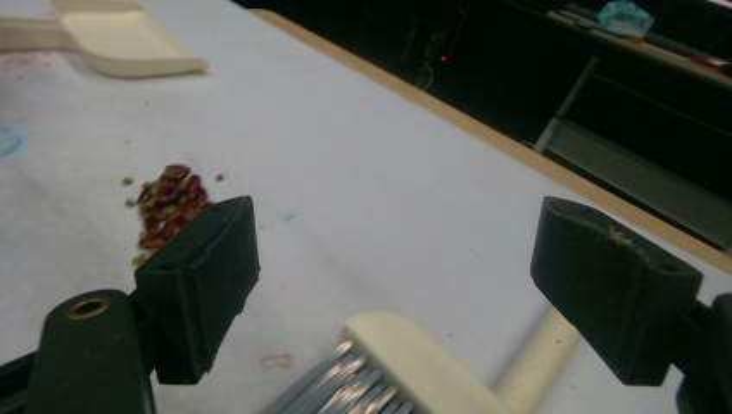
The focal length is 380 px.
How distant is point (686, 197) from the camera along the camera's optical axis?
1320 millimetres

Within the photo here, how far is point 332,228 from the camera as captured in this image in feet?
0.864

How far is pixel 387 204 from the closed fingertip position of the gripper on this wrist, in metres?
0.188

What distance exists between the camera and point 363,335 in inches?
7.02

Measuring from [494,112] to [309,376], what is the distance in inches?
69.47

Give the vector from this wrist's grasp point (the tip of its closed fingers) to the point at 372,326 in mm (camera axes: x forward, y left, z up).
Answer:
(71, 5, -50)

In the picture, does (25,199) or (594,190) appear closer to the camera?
(25,199)

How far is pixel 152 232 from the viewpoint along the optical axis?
22.0 centimetres

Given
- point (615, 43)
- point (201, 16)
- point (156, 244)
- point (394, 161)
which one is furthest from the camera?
point (615, 43)

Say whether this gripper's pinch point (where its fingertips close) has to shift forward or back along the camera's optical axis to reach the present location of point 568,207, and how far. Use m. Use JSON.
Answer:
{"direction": "back", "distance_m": 0.021}

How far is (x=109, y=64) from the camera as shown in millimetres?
334

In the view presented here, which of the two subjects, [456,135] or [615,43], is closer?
[456,135]

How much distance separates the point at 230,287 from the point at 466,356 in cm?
16.7

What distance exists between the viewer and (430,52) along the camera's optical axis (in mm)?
1828

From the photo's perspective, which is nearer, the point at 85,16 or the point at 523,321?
the point at 523,321

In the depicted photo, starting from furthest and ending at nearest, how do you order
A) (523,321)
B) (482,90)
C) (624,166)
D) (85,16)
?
(482,90), (624,166), (85,16), (523,321)

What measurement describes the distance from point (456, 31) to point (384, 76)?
143.6 cm

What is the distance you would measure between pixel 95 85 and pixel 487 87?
1.682m

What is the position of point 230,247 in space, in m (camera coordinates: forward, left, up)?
(0.086, 0.031, -0.009)

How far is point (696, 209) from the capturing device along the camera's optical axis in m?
1.315

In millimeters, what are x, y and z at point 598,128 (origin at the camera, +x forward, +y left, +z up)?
(1421, -892, 304)

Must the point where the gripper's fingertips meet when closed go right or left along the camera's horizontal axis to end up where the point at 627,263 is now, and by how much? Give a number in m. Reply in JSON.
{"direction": "right", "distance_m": 0.041}

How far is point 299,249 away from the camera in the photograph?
24.1 centimetres

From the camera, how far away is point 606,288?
0.249 feet

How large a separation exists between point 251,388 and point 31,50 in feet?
1.260

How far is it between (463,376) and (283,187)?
18.0cm

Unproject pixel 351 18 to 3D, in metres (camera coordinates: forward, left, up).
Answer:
(1.488, 0.052, 0.758)
